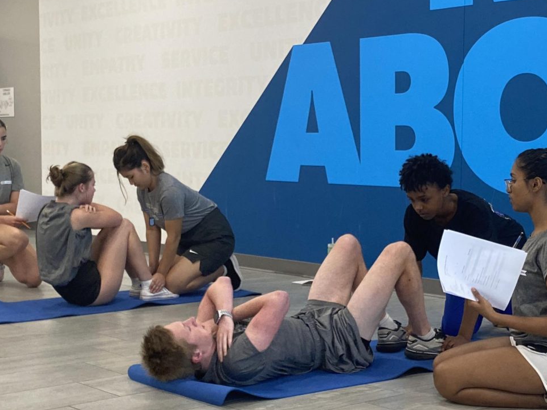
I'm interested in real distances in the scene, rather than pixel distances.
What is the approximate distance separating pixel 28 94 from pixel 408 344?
269 inches

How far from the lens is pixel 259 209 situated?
21.9 ft

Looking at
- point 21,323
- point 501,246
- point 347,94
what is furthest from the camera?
point 347,94

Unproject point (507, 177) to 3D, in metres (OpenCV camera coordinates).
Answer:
(1.35, -0.16, 5.08)

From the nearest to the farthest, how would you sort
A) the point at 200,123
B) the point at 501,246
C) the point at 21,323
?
1. the point at 501,246
2. the point at 21,323
3. the point at 200,123

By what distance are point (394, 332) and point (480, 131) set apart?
72.8 inches

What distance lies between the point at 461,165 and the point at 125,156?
6.67 feet

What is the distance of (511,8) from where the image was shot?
513 centimetres

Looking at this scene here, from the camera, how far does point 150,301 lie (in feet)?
17.2

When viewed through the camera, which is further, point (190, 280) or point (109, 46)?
point (109, 46)

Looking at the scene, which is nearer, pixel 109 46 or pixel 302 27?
pixel 302 27

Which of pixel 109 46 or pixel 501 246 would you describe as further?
pixel 109 46

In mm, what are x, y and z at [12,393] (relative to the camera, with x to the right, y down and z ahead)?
(-980, 710, 3291)

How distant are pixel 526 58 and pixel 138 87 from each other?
3688mm

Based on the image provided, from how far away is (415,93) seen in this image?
5.60 meters

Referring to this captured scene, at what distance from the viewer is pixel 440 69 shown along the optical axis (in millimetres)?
5471

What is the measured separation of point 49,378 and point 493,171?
9.60 ft

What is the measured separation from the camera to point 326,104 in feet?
20.2

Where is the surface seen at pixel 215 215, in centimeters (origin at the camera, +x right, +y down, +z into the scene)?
(-36, 7, 549)

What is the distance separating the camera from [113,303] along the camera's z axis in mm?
5177

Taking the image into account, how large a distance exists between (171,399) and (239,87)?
391 cm

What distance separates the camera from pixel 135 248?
5.19 meters

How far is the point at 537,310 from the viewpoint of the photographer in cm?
295
